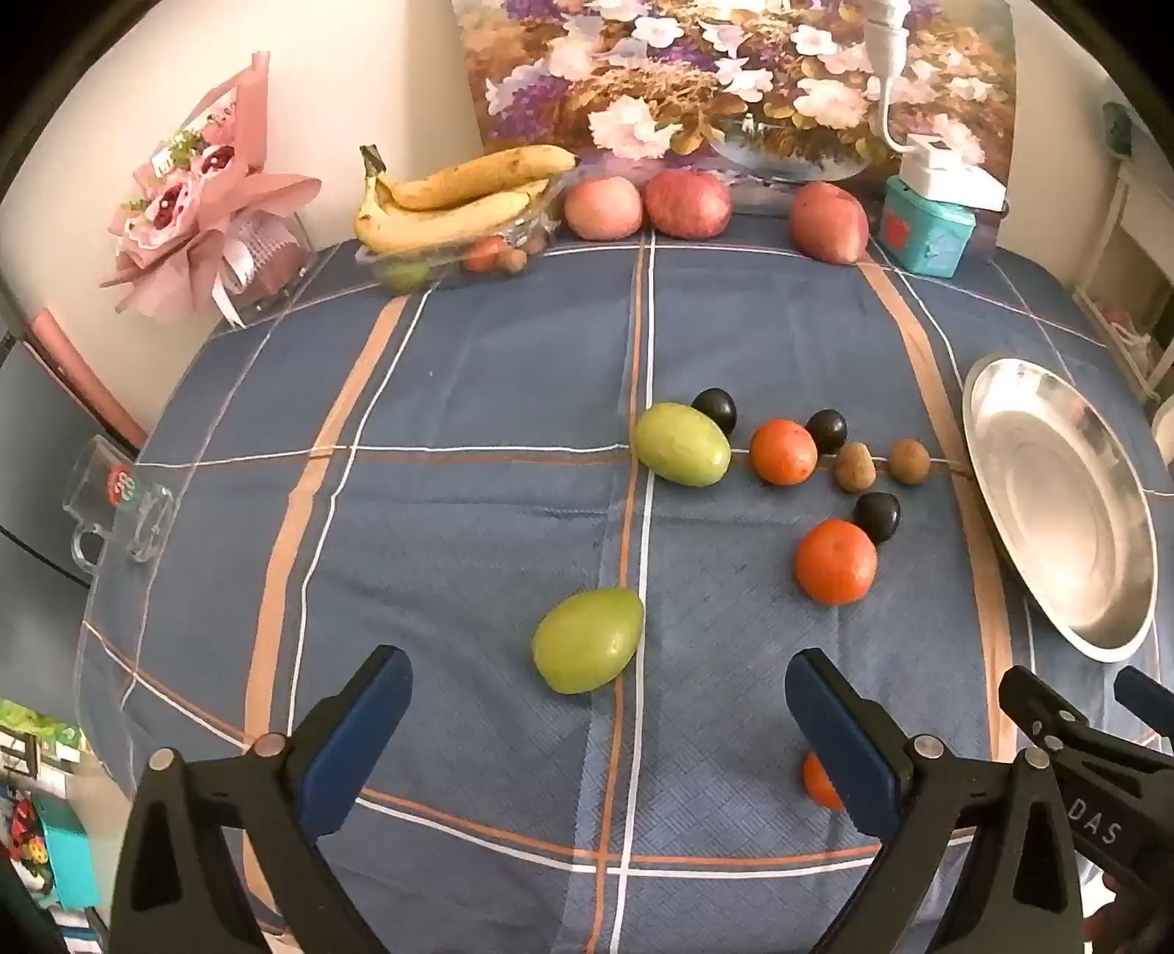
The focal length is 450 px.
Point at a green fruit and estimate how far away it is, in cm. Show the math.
Location: (585, 641)
Opposite edges: (539, 670), (643, 607)
Size in the image = √((643 − 539)² + (670 − 607)²) = 122 px
True size ≈ 5.1 cm
Depth = focal length × true size / size in the image = 450 × 5.1 / 122 = 18.8 cm
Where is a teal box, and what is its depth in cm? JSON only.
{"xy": [927, 236], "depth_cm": 26.3}
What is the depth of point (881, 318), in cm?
26.4
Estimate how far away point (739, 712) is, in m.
0.174
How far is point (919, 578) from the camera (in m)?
0.187
